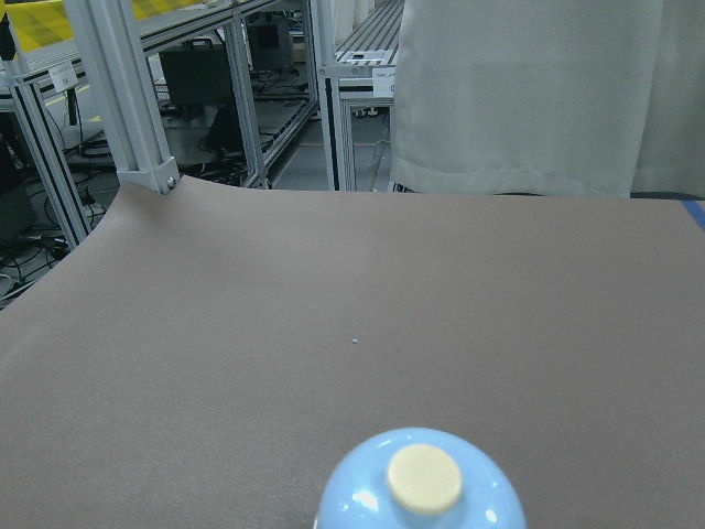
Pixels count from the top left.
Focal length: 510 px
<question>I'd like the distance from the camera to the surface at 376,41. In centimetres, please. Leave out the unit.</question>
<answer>109.6</answer>
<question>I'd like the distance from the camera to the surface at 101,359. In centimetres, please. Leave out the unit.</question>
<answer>24.9</answer>
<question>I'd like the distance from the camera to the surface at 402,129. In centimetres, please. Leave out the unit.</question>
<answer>94.0</answer>
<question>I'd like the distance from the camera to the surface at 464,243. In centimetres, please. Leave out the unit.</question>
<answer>32.3</answer>
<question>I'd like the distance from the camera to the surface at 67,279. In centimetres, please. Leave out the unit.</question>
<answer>30.9</answer>
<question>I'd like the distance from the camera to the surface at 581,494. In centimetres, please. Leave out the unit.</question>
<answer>17.8</answer>
